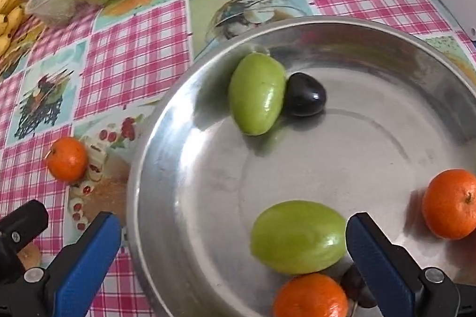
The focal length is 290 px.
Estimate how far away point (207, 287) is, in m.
0.150
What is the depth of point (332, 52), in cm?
19.2
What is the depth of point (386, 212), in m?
0.148
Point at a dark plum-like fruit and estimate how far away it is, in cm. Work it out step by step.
Pixel: (306, 95)
Opposite edges: (302, 118), (309, 75)
Size in the image = sqrt((309 - 302)^2 + (118 - 75)^2) = 44 px
Real size: about 2.8 cm
Distance = focal length * real size / size in the image = 290 * 2.8 / 44 = 18.5 cm
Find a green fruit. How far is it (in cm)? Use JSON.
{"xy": [297, 236], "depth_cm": 12.6}
